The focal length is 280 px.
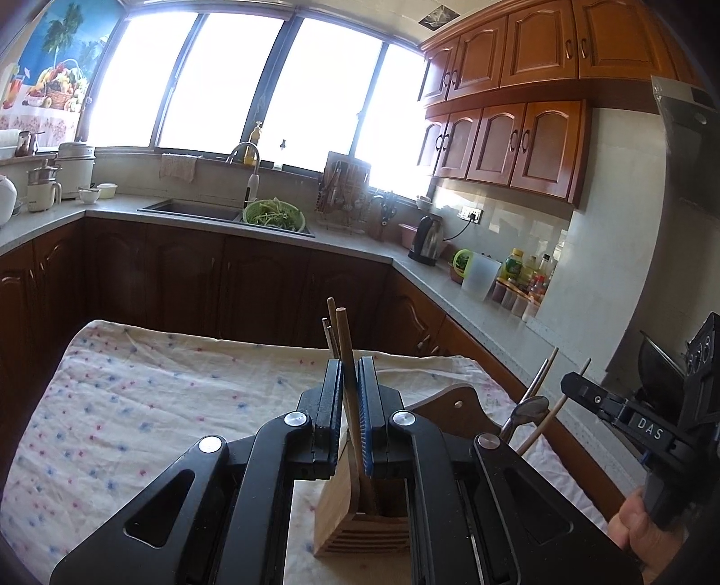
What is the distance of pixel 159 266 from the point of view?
96.0cm

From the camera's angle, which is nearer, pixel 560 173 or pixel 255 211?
pixel 560 173

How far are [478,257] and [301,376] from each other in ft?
2.652

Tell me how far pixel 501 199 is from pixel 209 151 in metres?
1.730

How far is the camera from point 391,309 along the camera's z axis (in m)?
1.155

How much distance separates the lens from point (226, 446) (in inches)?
2.50

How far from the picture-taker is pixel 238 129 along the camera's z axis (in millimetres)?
1430

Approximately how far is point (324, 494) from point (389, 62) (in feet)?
7.314

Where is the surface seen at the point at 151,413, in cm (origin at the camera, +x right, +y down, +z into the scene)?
(-23.4, 14.2, 25.2)

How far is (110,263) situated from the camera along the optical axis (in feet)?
2.873

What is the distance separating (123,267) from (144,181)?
2.166 feet

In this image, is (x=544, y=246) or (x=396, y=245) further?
(x=396, y=245)

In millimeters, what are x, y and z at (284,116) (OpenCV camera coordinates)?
(-390, -1125, 1456)

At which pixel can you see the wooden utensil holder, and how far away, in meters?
(356, 518), 0.129 meters

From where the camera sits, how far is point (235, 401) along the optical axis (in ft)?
1.063

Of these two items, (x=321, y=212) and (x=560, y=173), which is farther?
(x=321, y=212)

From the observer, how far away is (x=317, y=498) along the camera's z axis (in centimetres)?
23.2

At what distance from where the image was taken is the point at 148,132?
1227 mm
